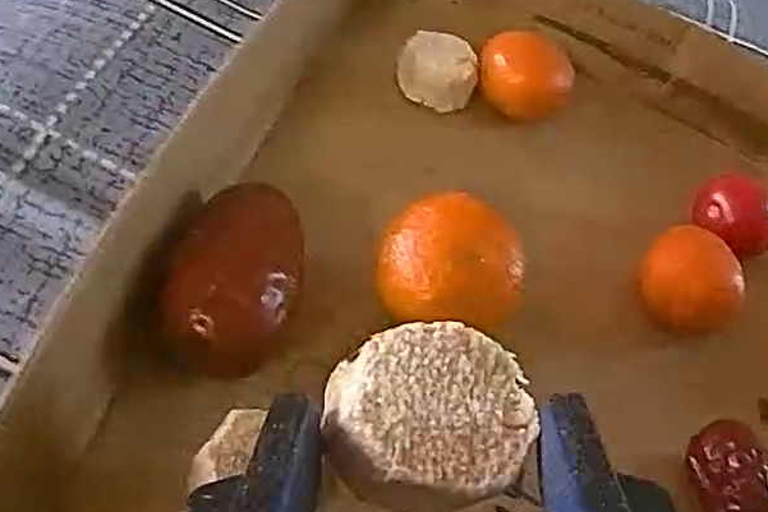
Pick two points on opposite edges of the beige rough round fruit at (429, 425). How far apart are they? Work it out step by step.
Physical span ≈ 2.9 cm
Opposite edges: (393, 327), (459, 507)
Span in the image = √((459 - 393)² + (507 - 327)²) = 192 px
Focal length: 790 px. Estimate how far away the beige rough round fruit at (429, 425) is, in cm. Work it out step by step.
Distance = focal length × physical span / span in the image = 790 × 2.9 / 192 = 11.9 cm
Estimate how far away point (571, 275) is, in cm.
22.3
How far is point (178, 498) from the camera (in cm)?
14.2
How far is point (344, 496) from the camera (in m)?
0.154
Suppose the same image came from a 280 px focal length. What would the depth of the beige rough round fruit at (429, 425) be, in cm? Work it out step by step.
Distance = focal length × physical span / span in the image = 280 × 2.9 / 192 = 4.2 cm
